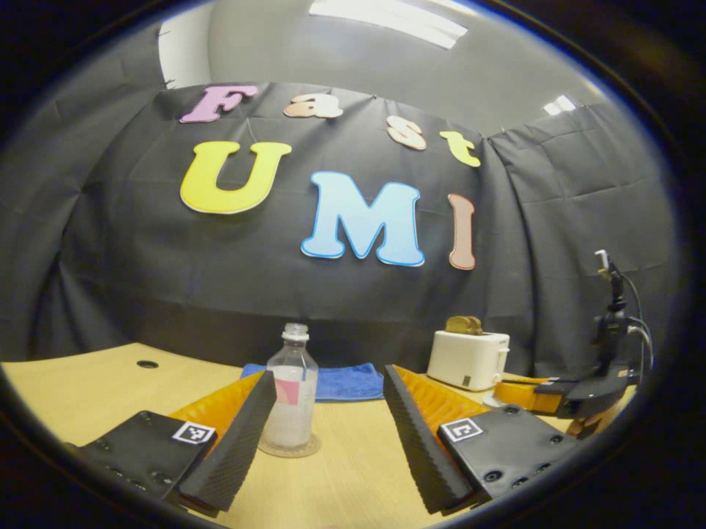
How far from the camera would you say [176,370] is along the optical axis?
0.405 meters

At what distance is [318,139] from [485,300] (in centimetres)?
93.0

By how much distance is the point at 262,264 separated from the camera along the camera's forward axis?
0.601m

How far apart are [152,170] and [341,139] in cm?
71.5

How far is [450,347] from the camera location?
597mm

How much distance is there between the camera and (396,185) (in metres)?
0.778

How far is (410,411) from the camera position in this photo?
8.5 cm

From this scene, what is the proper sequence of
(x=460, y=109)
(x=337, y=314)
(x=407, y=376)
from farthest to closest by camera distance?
(x=460, y=109), (x=337, y=314), (x=407, y=376)

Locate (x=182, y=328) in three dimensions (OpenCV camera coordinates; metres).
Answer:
(-0.474, 0.208, 0.512)

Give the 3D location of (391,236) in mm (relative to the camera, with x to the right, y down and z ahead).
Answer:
(122, -100, 722)

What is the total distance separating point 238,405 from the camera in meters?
0.086

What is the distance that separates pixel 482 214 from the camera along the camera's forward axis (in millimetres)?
899

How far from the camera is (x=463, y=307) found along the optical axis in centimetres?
76.9

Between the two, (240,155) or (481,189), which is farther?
(481,189)

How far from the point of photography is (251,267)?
592mm

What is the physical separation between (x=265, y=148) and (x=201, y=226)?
375 mm

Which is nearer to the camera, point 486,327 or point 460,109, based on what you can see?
point 486,327

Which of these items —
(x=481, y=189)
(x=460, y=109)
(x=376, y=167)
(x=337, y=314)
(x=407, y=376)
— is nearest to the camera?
(x=407, y=376)

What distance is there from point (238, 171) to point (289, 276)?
424 millimetres

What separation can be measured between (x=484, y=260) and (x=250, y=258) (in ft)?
2.788

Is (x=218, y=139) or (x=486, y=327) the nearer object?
(x=218, y=139)

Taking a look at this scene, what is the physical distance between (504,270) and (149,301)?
51.51 inches

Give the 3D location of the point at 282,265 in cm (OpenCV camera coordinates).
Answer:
(-19.0, 0.3, 61.7)
